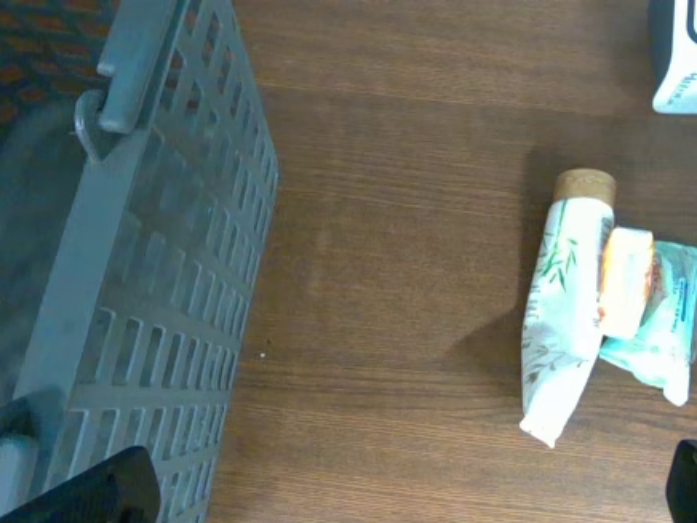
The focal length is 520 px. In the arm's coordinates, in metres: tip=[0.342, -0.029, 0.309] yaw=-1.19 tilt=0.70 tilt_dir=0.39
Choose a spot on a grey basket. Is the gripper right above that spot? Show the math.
Grey basket: pixel (162, 175)
Going straight down, the gripper lands at: (418, 433)
Offset right in the image: about -0.112 m
Offset up in the image: about 0.112 m
Image right, in the arm's axes = (cos(yaw), sin(yaw)) = (cos(-1.19), sin(-1.19)) = (0.372, -0.928)
Image up, in the arm's axes = (-sin(yaw), cos(yaw)) = (0.928, 0.372)
Move = offset right * image right + offset up * image up = -0.112 * (0.372, -0.928) + 0.112 * (0.928, 0.372) = (0.062, 0.146) m
Target = tip + move = (0.342, -0.029) + (0.062, 0.146) = (0.404, 0.117) m
Distance to move = sqrt(0.062^2 + 0.146^2) = 0.159 m
Lined up (within 0.02 m)? 0.159 >= 0.02, so no
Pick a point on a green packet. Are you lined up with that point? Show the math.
Green packet: pixel (656, 354)
Going straight down, the gripper lands at: (418, 433)
Offset right in the image: about 0.172 m
Offset up in the image: about 0.058 m
Image right, in the arm's axes = (cos(yaw), sin(yaw)) = (cos(-1.19), sin(-1.19)) = (0.372, -0.928)
Image up, in the arm's axes = (-sin(yaw), cos(yaw)) = (0.928, 0.372)
Move = offset right * image right + offset up * image up = 0.172 * (0.372, -0.928) + 0.058 * (0.928, 0.372) = (0.118, -0.138) m
Target = tip + move = (0.342, -0.029) + (0.118, -0.138) = (0.460, -0.167) m
Distance to move = sqrt(0.118^2 + (-0.138)^2) = 0.182 m
Lined up (within 0.02 m)? 0.182 >= 0.02, so no
